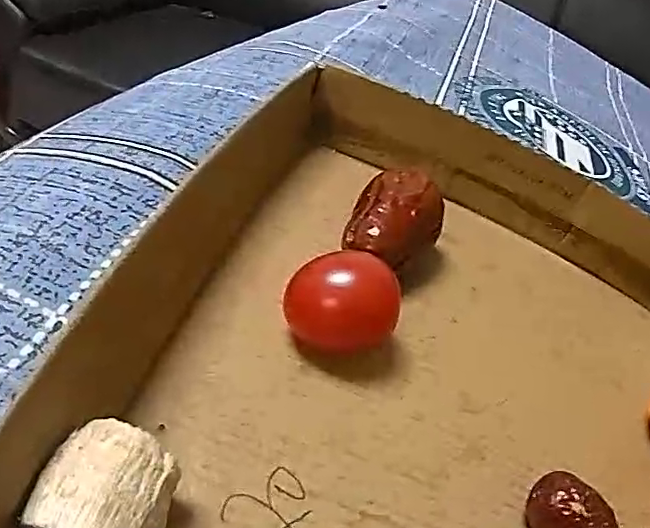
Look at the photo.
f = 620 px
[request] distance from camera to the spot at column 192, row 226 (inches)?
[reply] Estimated at 6.8 in.
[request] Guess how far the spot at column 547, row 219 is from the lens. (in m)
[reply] 0.268 m.
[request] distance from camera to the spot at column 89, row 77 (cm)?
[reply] About 104.6 cm.
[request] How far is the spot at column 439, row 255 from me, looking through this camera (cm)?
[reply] That's 23.6 cm.
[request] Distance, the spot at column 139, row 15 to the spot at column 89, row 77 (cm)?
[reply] They're about 32.8 cm apart.
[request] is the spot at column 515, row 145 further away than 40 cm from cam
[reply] no
